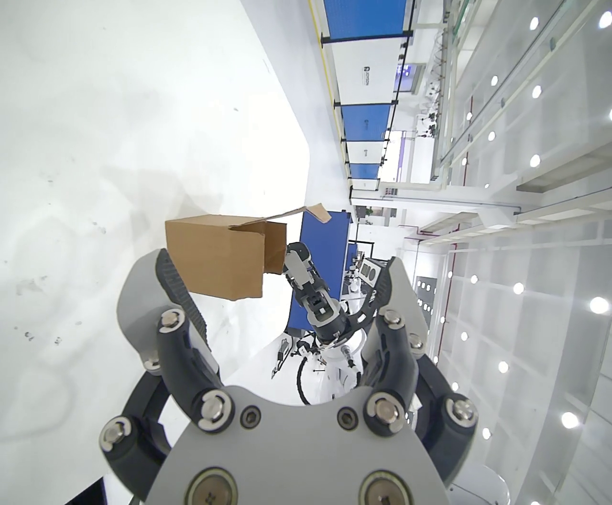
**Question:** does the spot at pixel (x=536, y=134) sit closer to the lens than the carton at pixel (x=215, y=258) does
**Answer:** no

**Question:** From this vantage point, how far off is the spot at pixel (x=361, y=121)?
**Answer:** 4.42m

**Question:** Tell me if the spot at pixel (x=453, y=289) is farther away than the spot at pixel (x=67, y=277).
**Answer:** yes

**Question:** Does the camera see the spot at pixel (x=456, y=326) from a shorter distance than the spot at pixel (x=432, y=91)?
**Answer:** no

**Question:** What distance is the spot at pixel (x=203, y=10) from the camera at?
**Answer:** 0.24m

